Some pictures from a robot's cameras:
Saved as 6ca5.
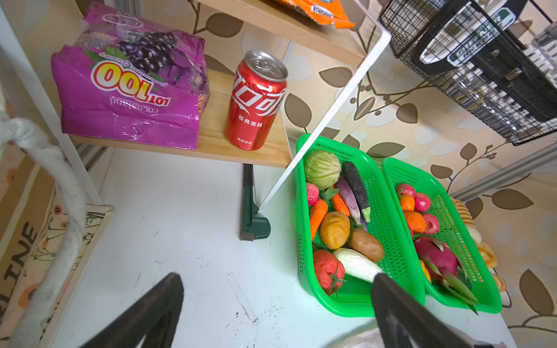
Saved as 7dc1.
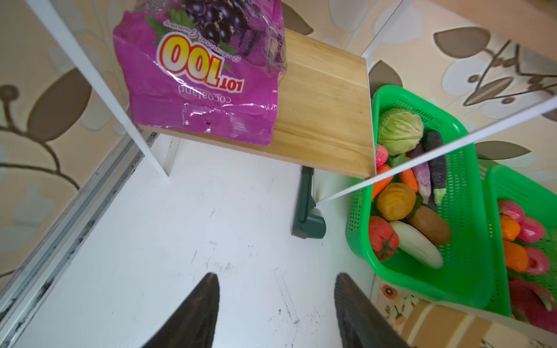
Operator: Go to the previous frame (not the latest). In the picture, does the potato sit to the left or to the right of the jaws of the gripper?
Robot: right
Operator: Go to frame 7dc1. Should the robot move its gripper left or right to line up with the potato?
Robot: right
